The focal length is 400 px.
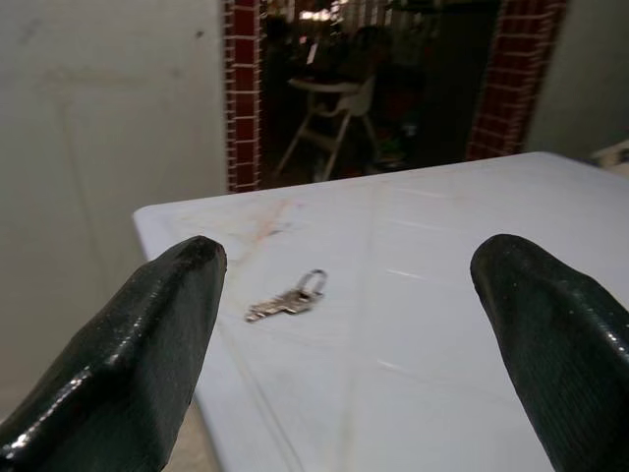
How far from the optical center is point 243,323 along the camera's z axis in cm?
28.4

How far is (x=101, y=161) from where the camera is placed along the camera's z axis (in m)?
0.800

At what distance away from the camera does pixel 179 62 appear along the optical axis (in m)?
0.799

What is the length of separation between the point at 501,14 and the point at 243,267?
49.34 inches

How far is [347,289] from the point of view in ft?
1.076

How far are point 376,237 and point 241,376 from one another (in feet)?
0.728

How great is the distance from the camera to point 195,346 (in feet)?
0.274

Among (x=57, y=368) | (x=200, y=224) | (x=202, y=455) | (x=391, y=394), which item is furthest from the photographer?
(x=200, y=224)

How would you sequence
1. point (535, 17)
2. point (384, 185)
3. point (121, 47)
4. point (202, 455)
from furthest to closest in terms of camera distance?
point (535, 17) → point (121, 47) → point (384, 185) → point (202, 455)

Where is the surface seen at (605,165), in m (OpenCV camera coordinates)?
(0.796, -0.177, 1.084)

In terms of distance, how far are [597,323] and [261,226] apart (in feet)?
1.231

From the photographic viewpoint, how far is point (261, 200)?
0.486m

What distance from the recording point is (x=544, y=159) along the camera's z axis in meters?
0.850

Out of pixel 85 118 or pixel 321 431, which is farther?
pixel 85 118

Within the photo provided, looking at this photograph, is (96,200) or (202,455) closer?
(202,455)

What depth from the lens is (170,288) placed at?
0.070 metres

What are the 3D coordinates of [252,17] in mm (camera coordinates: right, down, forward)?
(-124, -424, 790)

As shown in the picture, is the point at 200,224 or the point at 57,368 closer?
the point at 57,368

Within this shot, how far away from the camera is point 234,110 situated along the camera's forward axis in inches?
32.74

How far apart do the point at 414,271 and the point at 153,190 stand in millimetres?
665

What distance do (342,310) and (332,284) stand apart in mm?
34

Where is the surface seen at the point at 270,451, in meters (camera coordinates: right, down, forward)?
(-0.022, 0.111, 0.200)

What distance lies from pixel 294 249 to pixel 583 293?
0.322 m
